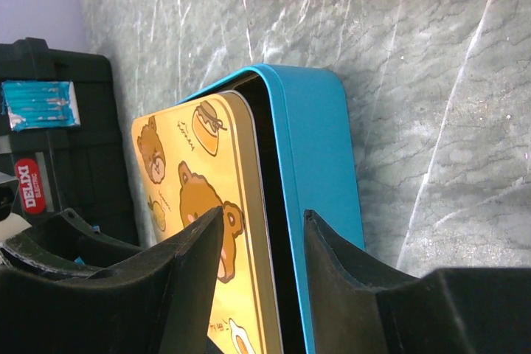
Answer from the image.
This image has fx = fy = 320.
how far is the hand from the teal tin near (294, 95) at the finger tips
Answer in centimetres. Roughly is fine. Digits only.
6
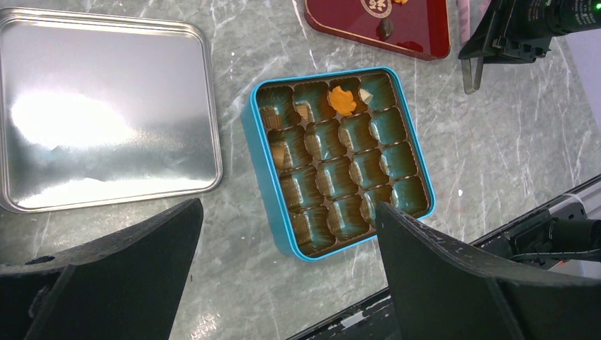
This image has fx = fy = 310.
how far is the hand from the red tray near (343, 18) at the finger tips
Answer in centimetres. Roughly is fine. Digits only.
36
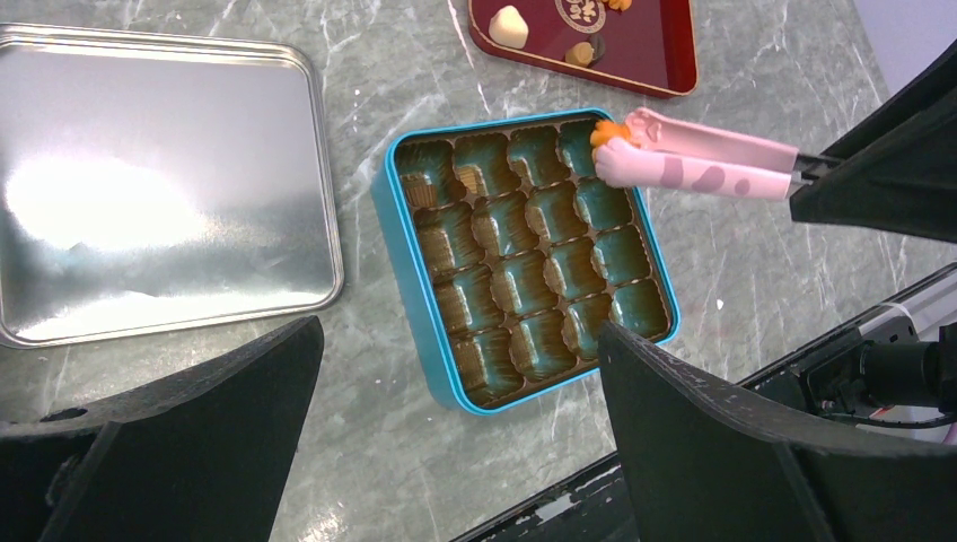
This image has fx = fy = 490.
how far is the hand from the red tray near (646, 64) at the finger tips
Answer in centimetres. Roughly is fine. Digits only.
43
